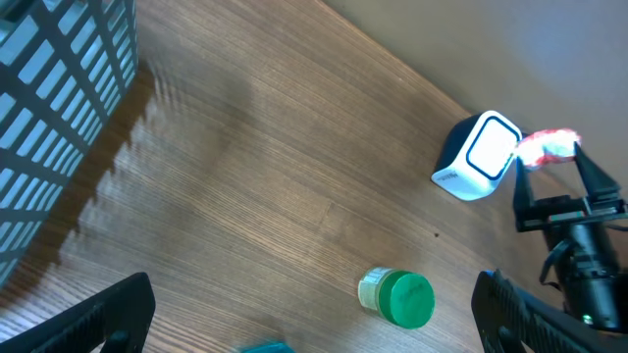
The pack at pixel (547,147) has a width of 1.6 inches.
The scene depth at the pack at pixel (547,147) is 14.9 inches.
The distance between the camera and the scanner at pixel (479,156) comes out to 18.7 inches.
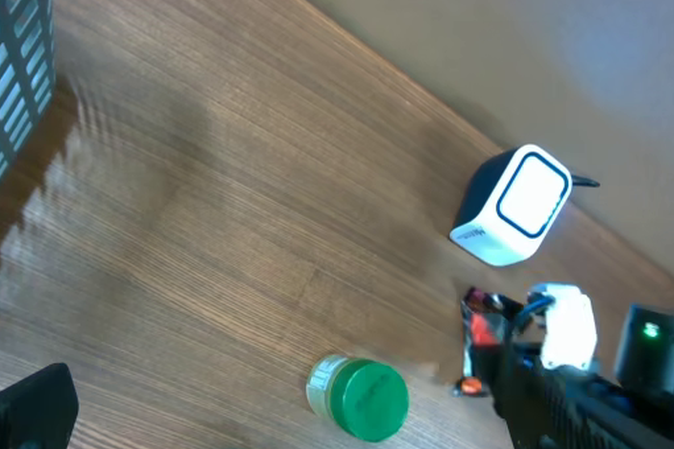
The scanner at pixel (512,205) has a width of 4.1 inches.
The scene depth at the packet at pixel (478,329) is 18.6 inches.
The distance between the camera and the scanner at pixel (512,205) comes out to 18.7 inches.
